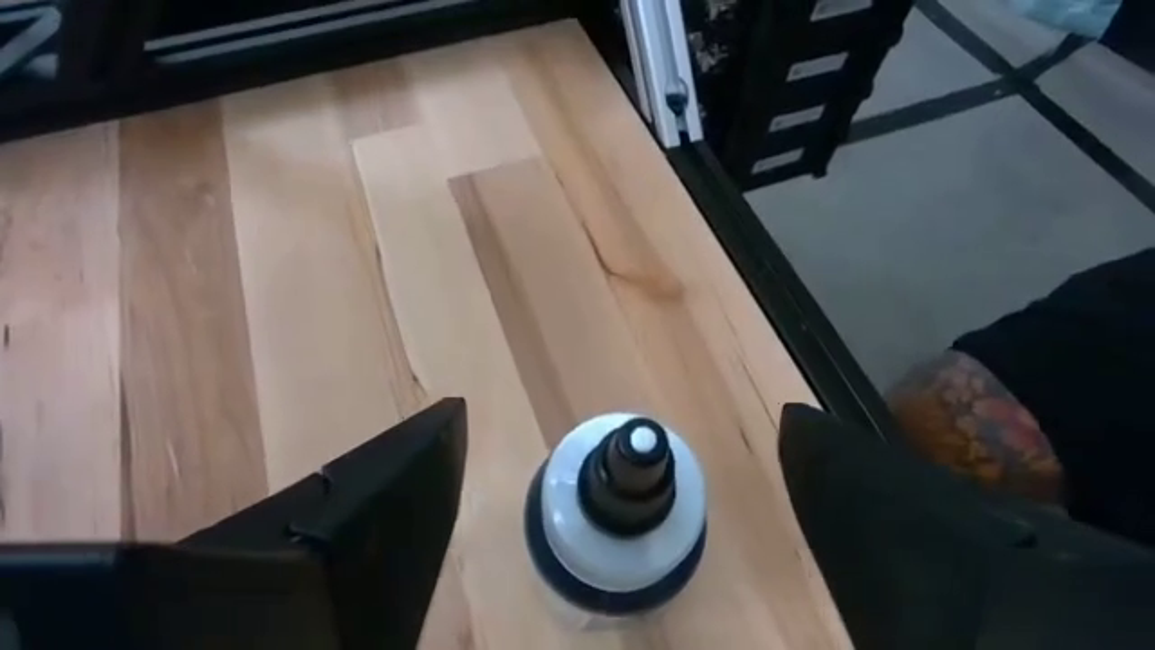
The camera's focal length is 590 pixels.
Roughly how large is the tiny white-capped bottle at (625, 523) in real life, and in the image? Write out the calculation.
Real size ≈ 3.3 cm
Endpoints: (558, 447), (681, 587)
Apparent size = √((681 - 558)² + (587 - 447)²) = 186 px
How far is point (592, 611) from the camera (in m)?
0.11
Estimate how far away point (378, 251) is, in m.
0.23
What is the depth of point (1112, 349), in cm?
43.2
